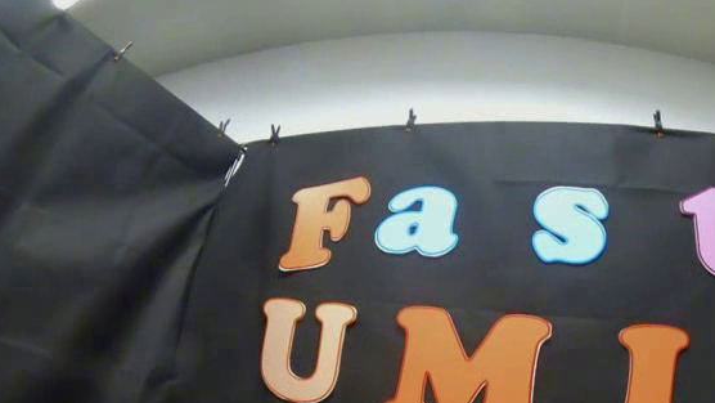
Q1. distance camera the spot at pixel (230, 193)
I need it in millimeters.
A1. Around 1535 millimeters.

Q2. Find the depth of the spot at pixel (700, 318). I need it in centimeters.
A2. I'd say 70.2 centimeters.

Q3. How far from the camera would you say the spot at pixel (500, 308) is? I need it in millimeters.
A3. 910 millimeters or so.

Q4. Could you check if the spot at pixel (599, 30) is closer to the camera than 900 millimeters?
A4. No.

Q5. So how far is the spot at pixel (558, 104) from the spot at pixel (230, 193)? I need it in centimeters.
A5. Roughly 143.0 centimeters in a straight line.

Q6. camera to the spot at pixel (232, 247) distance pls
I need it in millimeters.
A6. Depth: 1352 millimeters.

